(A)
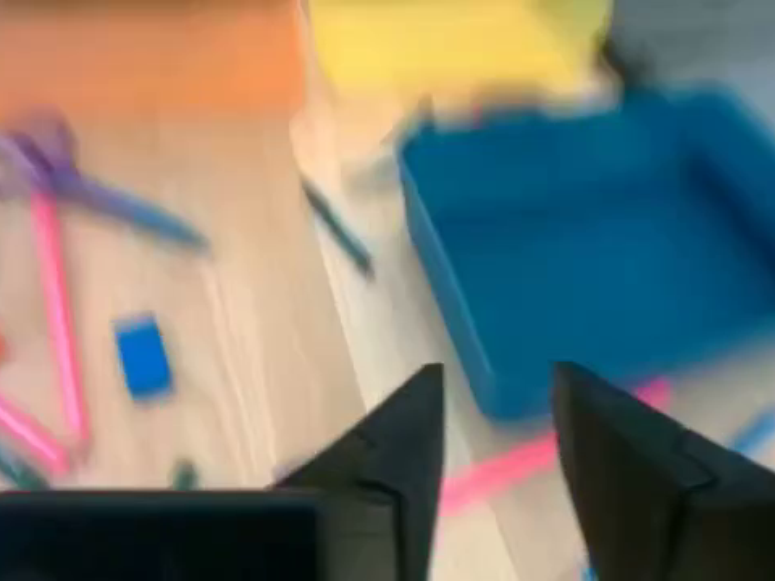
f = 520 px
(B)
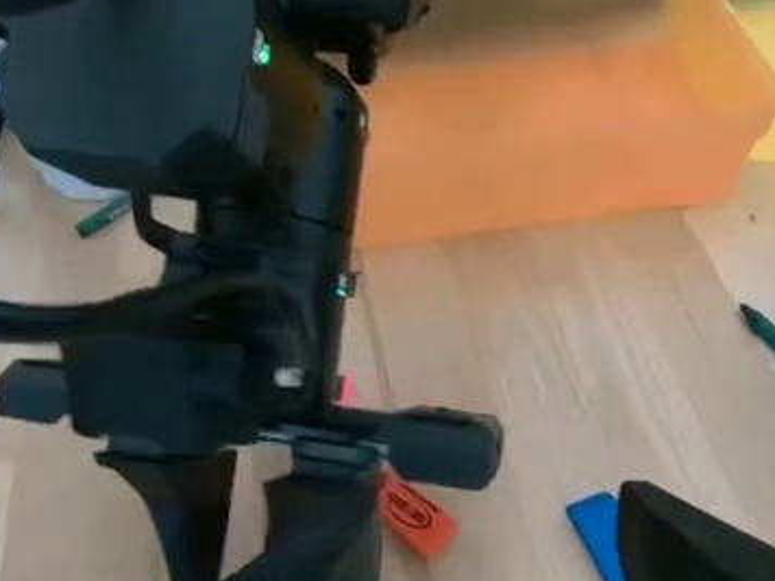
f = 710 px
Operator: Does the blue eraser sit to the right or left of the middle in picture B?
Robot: right
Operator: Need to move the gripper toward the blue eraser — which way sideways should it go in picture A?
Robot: left
